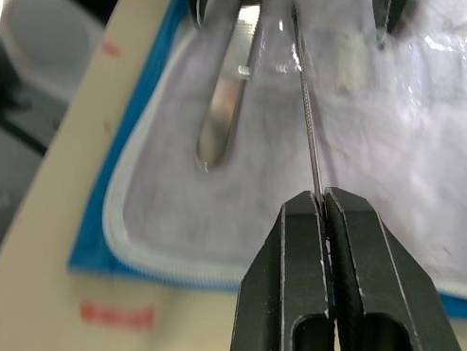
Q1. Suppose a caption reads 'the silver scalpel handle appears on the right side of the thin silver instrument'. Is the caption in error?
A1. yes

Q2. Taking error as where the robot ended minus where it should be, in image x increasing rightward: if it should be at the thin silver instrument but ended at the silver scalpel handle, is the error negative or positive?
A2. negative

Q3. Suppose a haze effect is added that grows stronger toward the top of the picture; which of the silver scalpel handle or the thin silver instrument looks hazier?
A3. the thin silver instrument

